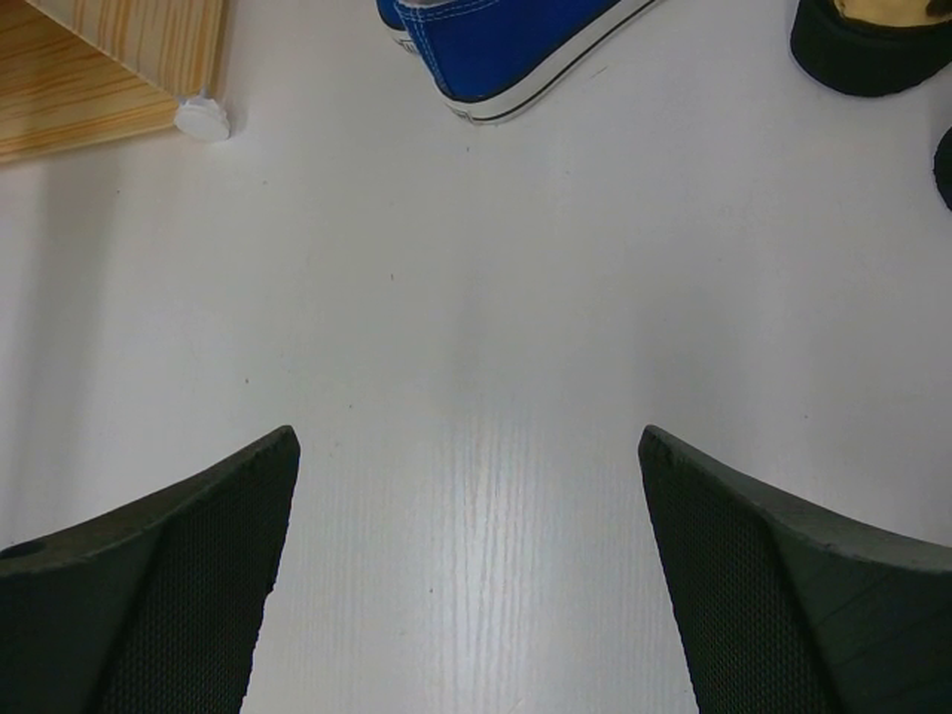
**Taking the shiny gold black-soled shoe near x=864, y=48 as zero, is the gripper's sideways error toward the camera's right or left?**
Left

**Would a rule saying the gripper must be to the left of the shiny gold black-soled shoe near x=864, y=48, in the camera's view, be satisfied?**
Yes

